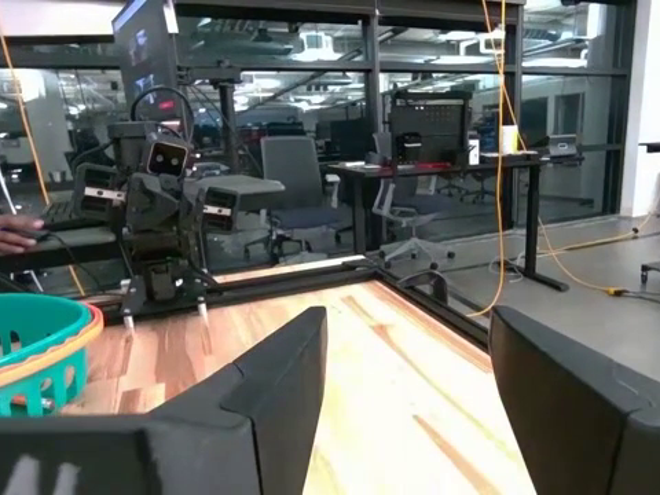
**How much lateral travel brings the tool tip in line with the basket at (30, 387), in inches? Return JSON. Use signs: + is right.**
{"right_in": -12.6}

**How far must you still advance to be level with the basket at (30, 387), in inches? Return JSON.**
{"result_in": 9.3}

